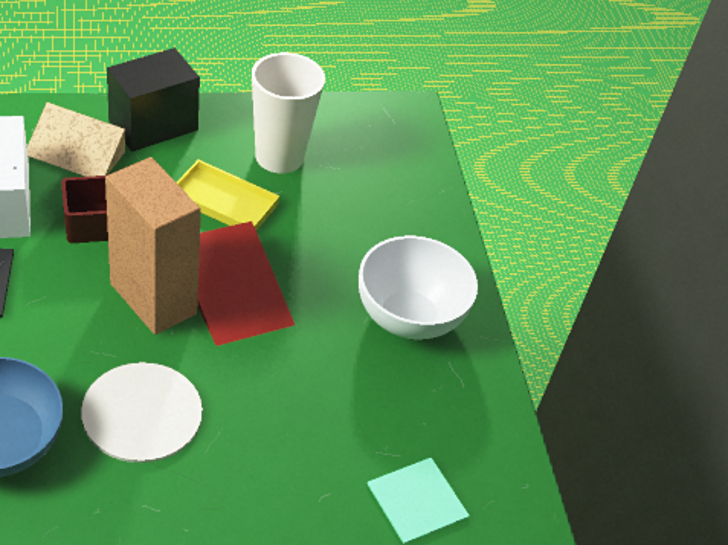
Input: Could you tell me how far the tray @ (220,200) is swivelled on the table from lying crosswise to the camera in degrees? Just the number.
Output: 26
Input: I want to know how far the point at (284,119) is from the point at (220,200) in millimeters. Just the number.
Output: 96
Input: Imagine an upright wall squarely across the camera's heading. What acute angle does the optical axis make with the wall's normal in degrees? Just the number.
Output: 47
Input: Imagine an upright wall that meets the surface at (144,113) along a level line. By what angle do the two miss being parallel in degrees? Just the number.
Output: 0
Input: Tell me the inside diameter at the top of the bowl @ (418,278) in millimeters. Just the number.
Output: 96
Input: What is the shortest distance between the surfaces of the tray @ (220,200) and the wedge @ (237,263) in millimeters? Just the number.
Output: 5
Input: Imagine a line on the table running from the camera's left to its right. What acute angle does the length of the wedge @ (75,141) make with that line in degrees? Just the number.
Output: 20
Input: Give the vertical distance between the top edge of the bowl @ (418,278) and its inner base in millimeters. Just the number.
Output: 44
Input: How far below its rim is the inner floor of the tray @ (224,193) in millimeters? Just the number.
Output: 8
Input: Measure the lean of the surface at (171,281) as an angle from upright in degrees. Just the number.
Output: 0
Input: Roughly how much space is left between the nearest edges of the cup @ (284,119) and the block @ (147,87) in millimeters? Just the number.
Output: 56
